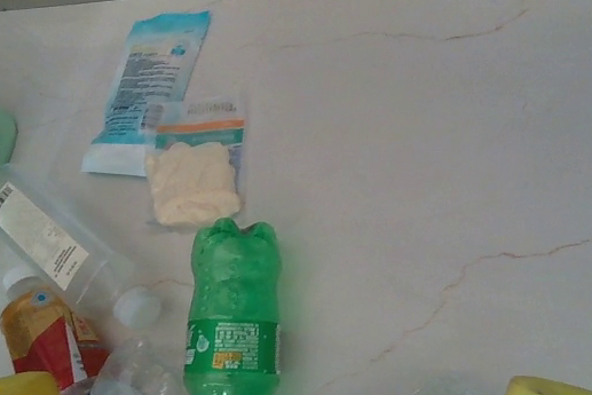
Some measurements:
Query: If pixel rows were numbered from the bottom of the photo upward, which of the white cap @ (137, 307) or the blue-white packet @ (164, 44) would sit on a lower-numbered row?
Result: the white cap
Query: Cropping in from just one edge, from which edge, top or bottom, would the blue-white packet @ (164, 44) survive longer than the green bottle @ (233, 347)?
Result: bottom
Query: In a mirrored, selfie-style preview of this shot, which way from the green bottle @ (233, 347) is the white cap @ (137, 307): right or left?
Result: right
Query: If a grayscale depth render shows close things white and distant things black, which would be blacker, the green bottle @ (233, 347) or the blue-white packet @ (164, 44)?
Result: the blue-white packet
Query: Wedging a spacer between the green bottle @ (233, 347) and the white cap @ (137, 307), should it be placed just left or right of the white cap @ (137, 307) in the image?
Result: right
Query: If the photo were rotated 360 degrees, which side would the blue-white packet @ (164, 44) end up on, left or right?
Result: left
